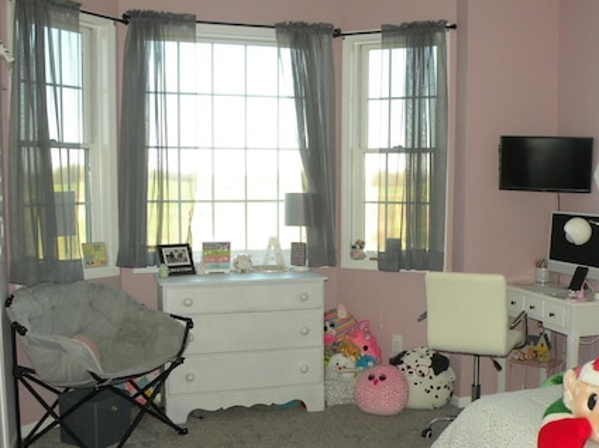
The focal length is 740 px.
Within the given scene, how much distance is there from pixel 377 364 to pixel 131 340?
63.9 inches

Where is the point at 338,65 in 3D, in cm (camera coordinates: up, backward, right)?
(108, -508, 27)

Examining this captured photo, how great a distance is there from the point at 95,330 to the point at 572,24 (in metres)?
3.49

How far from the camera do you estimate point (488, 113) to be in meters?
4.69

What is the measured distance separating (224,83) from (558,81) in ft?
7.24

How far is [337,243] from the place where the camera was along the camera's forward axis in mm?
5157

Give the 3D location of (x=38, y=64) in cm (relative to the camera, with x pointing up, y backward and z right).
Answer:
(87, -418, -143)

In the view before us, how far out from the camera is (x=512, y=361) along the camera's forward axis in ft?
15.4

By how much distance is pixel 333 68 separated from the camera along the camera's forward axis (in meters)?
5.00

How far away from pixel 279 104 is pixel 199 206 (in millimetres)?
885

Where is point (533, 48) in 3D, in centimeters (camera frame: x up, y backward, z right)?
(113, -475, 151)

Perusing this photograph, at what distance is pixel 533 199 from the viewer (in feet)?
15.7

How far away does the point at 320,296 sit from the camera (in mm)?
4587

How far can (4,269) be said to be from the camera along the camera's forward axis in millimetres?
4084

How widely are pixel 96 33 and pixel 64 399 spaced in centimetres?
222

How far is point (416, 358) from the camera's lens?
4649 millimetres

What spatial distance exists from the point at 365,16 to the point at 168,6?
129 centimetres

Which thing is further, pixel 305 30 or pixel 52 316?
pixel 305 30

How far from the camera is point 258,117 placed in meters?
5.08
